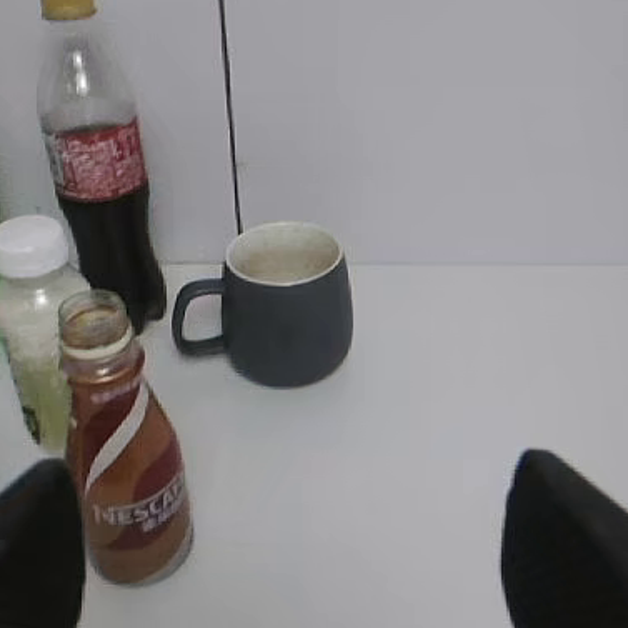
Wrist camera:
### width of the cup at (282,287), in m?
0.111 m

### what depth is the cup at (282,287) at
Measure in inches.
19.2 in

